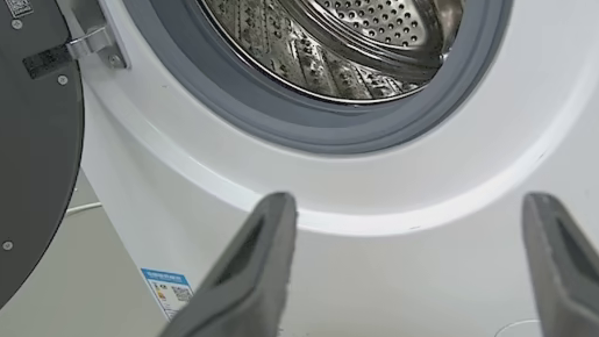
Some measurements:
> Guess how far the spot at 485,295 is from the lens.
52.8 centimeters
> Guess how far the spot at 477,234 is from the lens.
48.8 centimeters
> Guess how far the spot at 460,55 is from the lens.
42.2 centimeters
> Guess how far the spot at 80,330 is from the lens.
93.2 centimeters
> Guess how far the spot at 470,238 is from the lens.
49.5 centimeters
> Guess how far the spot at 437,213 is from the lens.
50.6 centimeters
